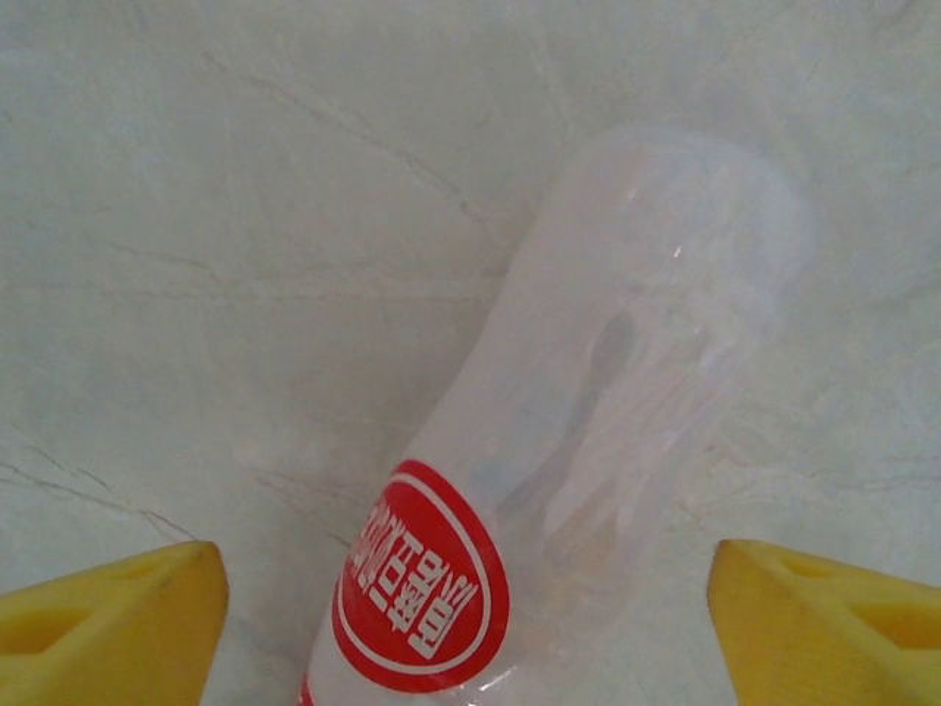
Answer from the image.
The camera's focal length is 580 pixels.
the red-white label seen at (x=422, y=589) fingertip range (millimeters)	11
